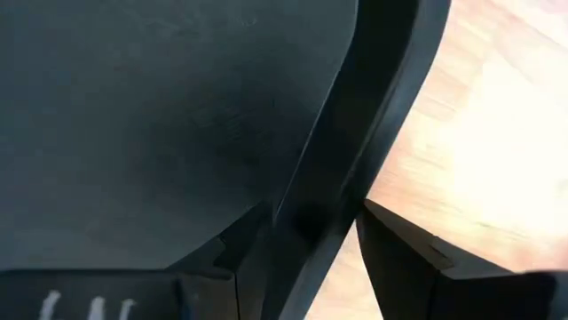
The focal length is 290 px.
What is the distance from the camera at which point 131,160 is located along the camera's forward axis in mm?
101

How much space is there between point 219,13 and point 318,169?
61mm

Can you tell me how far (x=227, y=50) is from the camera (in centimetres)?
9.4

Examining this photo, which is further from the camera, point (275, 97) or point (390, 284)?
point (275, 97)

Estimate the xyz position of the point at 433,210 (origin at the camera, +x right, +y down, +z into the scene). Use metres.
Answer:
(0.063, 0.021, 0.122)

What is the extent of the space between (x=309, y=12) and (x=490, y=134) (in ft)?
0.284

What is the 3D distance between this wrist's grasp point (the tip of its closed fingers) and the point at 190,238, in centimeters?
5.0

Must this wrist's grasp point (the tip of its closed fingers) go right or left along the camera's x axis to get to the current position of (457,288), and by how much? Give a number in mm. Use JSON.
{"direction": "right", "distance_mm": 21}

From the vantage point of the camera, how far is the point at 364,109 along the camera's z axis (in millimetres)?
98

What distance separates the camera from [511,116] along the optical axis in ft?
0.372

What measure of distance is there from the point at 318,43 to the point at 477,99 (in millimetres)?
67

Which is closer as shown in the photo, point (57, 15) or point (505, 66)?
point (57, 15)

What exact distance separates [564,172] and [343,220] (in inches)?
4.07

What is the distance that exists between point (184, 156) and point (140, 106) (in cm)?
2.2

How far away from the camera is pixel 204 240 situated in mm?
114

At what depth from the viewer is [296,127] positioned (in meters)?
0.105

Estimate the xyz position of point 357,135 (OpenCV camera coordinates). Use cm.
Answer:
(2.5, -0.9, 9.8)

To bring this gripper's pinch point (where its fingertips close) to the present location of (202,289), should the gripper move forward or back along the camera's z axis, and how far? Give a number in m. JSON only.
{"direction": "back", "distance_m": 0.067}

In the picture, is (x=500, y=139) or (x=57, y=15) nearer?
(x=57, y=15)

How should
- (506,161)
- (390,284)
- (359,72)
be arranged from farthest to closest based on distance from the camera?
(506,161) > (359,72) > (390,284)

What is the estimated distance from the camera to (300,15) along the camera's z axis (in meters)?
0.095

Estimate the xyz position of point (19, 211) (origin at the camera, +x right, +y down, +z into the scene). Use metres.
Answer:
(-0.096, 0.018, 0.102)

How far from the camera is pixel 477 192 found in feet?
0.399

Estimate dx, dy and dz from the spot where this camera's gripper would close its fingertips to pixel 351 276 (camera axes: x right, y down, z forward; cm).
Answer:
(1.9, 3.3, 1.8)

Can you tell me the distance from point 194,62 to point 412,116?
0.081 meters

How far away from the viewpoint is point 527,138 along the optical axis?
0.117m

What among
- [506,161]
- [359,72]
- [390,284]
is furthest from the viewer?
[506,161]
